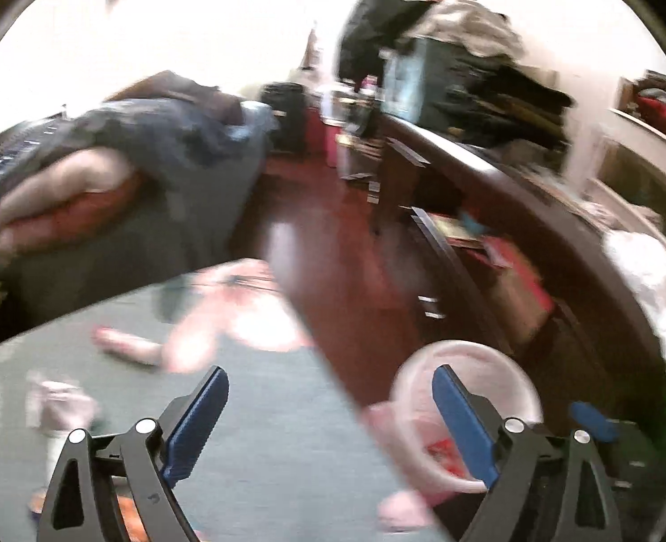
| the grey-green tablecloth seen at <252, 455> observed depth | 16 cm |
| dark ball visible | no |
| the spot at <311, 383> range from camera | 22 cm |
